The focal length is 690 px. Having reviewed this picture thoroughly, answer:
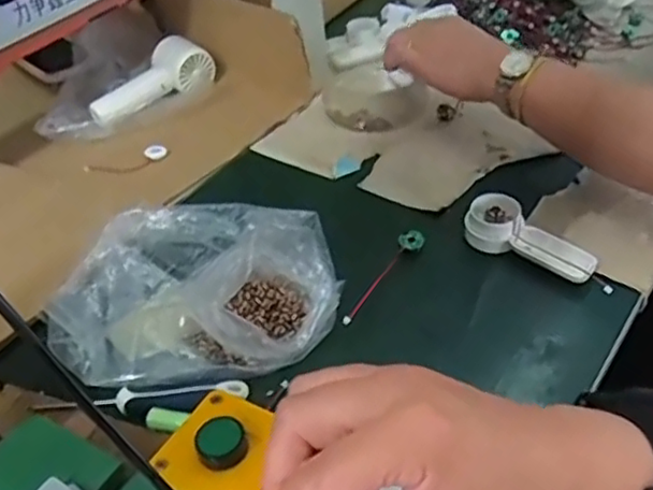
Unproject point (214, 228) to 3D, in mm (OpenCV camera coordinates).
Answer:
(-92, -14, 563)

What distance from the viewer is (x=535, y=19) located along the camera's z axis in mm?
840

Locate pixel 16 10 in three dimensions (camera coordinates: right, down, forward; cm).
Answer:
(-8.4, -6.3, 18.5)

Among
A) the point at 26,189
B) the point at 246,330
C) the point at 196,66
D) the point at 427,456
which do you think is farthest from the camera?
the point at 196,66

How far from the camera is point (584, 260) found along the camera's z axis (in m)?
0.54

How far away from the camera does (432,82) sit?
0.65 m

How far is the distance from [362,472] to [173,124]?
609 mm

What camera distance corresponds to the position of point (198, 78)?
0.80 m

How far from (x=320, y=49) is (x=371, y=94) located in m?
0.07

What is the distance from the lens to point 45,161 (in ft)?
2.37

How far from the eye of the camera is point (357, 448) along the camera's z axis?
23.7 cm

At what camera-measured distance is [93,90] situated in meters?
0.80

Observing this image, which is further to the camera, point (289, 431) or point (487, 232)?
point (487, 232)

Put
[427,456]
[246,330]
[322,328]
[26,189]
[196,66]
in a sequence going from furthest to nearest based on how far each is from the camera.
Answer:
[196,66], [26,189], [322,328], [246,330], [427,456]

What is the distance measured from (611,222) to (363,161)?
23.6 cm

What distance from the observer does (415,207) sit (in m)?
0.62

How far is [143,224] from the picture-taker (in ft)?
1.82

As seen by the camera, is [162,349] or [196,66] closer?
[162,349]

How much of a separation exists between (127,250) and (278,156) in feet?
0.69

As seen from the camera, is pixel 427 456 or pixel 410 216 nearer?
pixel 427 456

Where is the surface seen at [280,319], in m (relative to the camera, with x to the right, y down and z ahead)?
(-0.035, 0.058, 0.530)

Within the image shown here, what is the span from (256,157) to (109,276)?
22.4 centimetres

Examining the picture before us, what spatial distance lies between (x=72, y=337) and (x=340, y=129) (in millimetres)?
355
